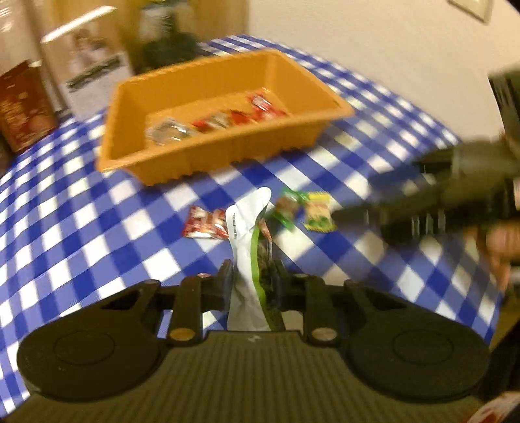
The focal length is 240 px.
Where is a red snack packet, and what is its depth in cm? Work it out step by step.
Position in the image: (203, 224)
Edges: (204, 238), (206, 210)
Span in pixels = sqrt((206 - 204)^2 + (238 - 210)^2) = 28 px
Physical span: about 2.7 cm
Depth = focal length * physical span / span in pixels = 240 * 2.7 / 28 = 23.1 cm
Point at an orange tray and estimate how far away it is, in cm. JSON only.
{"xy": [194, 90], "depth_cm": 34.8}
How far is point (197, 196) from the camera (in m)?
0.252
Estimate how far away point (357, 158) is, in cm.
28.9
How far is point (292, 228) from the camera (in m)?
0.229
